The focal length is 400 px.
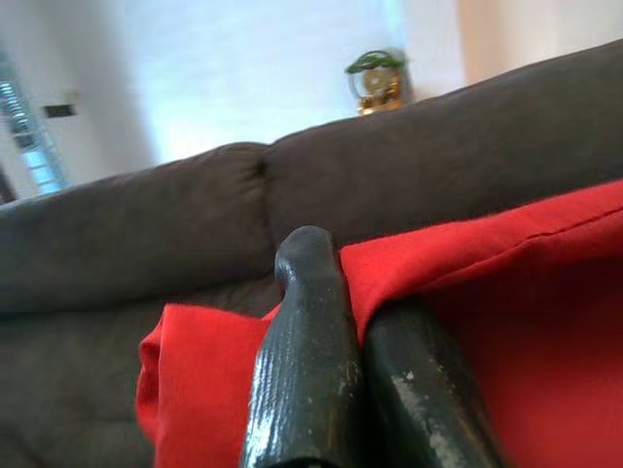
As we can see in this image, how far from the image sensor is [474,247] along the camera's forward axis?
63 millimetres

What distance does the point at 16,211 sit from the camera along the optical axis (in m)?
0.717

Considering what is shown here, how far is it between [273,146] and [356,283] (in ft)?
1.960

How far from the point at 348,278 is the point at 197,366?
0.039 meters

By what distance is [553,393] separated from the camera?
0.074 meters

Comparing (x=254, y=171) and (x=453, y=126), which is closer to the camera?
(x=453, y=126)

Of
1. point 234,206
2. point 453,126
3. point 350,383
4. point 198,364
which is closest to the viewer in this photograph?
point 350,383

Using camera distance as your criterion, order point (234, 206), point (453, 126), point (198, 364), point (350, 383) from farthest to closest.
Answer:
point (234, 206) > point (453, 126) > point (198, 364) > point (350, 383)

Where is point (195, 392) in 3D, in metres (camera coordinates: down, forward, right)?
(0.032, 0.080, -0.024)

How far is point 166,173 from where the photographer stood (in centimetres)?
65.2

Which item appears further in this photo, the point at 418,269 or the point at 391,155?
the point at 391,155

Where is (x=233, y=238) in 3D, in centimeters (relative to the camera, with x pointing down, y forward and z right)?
(0.8, 62.1, -12.7)

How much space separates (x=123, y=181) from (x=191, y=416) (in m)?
0.677

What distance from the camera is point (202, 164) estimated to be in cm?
64.5

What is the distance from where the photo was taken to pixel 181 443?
7.6 centimetres

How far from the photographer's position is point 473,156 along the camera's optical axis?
51.4 cm

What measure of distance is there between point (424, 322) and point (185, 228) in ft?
1.987

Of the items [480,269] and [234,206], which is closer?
[480,269]

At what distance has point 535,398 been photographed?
7.4 centimetres

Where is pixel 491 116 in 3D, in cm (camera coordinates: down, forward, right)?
(-15.2, 51.3, 23.1)

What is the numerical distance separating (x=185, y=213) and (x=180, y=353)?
0.566 m

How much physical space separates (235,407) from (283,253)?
0.031 m

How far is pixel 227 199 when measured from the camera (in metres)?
0.617
